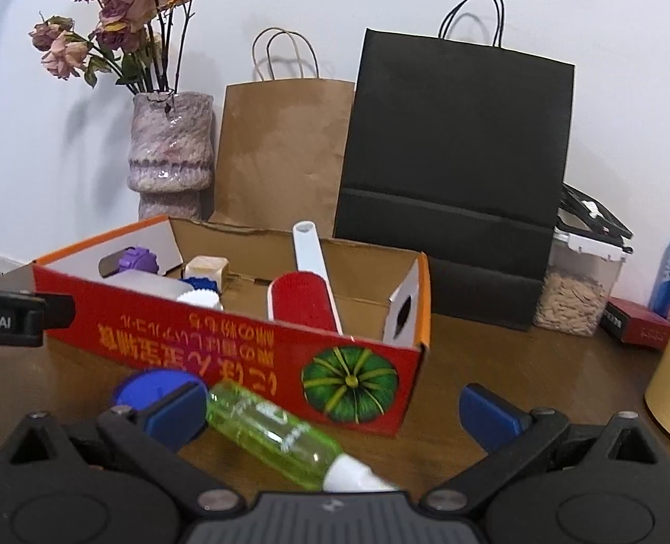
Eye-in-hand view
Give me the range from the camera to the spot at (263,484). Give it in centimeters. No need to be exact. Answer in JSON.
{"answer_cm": 19}
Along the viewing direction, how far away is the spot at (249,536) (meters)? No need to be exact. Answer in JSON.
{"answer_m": 0.05}
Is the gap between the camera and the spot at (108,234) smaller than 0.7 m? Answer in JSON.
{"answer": true}
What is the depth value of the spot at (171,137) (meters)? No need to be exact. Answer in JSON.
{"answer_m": 0.49}
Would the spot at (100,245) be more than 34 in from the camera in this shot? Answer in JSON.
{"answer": false}
